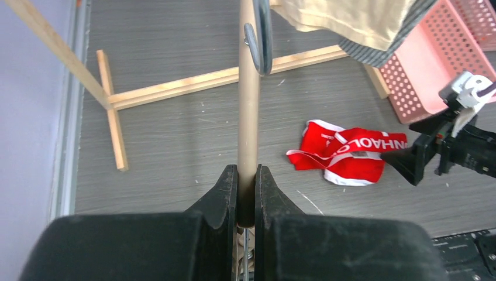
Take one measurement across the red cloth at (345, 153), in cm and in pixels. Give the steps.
Actual size ≈ 11.1 cm
Edge pixels: (341, 184), (350, 128)
Apparent size = √((350 − 341)² + (184 − 128)²) = 57 px
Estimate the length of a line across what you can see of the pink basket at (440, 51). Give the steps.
Actual size ≈ 22.8 cm
Edge pixels: (387, 85), (472, 37)
Apparent size = √((472 − 387)² + (85 − 37)²) = 98 px
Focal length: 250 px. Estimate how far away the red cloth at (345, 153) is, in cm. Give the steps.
Depth = focal length × actual size / apparent size = 250 × 11.1 / 57 = 48.7 cm
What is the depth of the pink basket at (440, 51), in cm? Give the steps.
Depth = focal length × actual size / apparent size = 250 × 22.8 / 98 = 58.2 cm
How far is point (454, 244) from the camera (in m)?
0.496
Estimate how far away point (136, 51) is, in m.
0.573
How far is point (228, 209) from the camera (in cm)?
8.2
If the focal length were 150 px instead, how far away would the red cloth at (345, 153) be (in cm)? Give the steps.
Depth = focal length × actual size / apparent size = 150 × 11.1 / 57 = 29.2 cm
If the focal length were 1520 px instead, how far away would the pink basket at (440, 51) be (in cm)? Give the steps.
Depth = focal length × actual size / apparent size = 1520 × 22.8 / 98 = 353.6 cm
